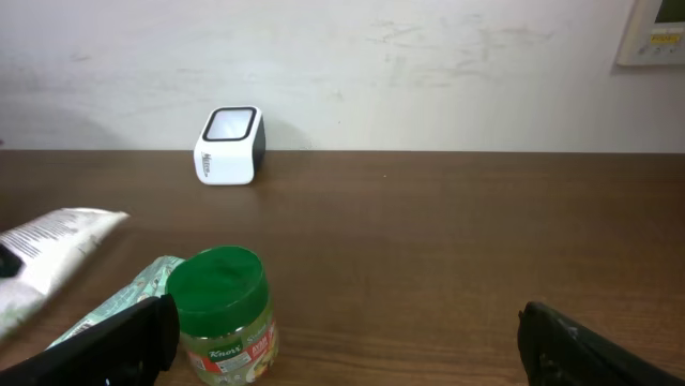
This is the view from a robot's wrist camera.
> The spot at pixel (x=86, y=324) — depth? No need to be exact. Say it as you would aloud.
two hundred seventy-eight millimetres
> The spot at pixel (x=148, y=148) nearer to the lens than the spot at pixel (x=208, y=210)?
nope
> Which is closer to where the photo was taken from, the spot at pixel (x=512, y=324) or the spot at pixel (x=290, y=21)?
the spot at pixel (x=512, y=324)
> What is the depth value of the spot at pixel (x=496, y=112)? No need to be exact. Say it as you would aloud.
five hundred seventy-one millimetres
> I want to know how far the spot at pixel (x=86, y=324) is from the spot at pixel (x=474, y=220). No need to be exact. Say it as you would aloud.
four hundred five millimetres
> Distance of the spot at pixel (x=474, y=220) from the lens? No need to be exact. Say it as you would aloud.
four hundred twenty-five millimetres
